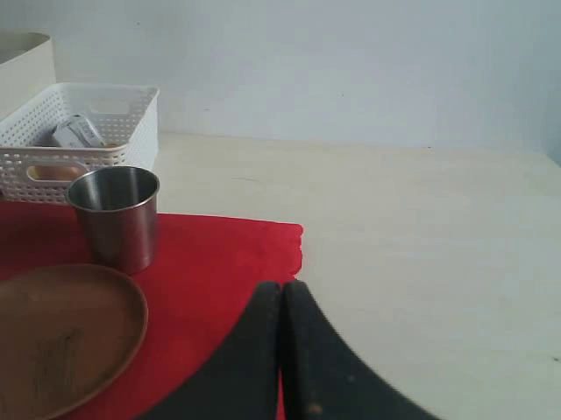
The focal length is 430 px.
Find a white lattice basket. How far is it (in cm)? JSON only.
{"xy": [121, 111], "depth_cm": 62.3}
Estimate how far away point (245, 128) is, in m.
0.688
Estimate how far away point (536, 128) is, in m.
0.661
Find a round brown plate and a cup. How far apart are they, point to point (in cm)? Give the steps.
Round brown plate: at (74, 319), depth ~ 34.4 cm
Cup: at (111, 199), depth ~ 41.3 cm
Gap across the image ~ 9.5 cm
Depth gap = 41.3 - 34.4 = 6.9 cm
Total distance = sqrt(gap across the image**2 + depth gap**2) = sqrt(9.5**2 + 6.9**2) = 11.7 cm
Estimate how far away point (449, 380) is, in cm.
33.0
